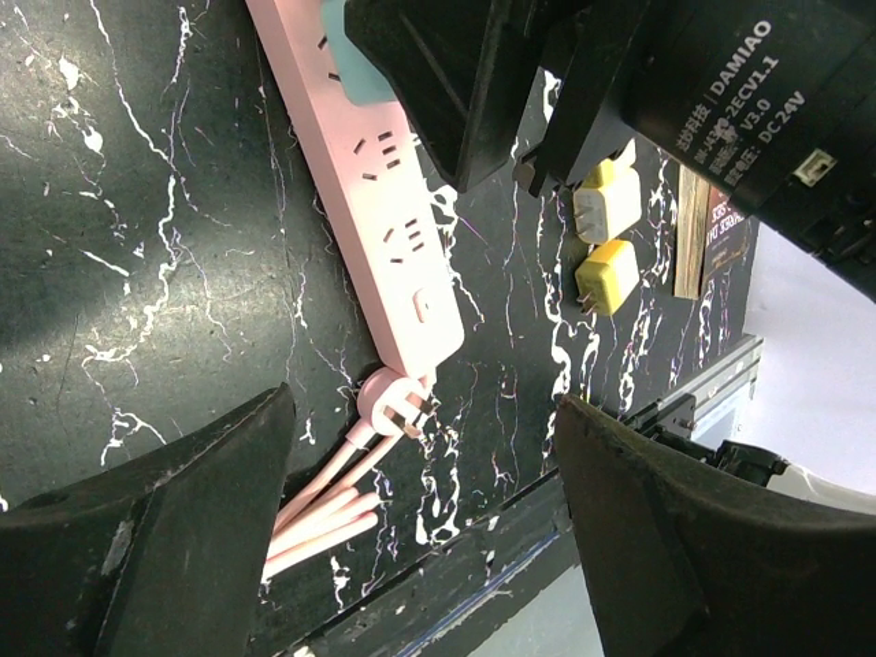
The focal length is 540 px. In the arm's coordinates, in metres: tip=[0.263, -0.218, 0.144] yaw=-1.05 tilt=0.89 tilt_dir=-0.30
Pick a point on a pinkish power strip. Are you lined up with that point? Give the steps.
Pinkish power strip: at (360, 153)
Where the gripper would land if lowered straight down: (234, 308)
Offset right in the picture ≈ 0.050 m
Offset up in the picture ≈ 0.066 m
Picture right, in the arm's axes = (cos(yaw), sin(yaw)) = (cos(-1.05), sin(-1.05)) = (0.498, -0.867)
Picture up, in the arm's axes = (-sin(yaw), cos(yaw)) = (0.867, 0.498)
Move = offset right * picture right + offset up * picture up = 0.050 * (0.498, -0.867) + 0.066 * (0.867, 0.498) = (0.082, -0.010) m
Goal = tip + move = (0.263, -0.218) + (0.082, -0.010) = (0.345, -0.228) m
Length of the move = sqrt(0.082^2 + (-0.010)^2) = 0.083 m
Lined up (within 0.02 m)? 0.083 >= 0.02, so no
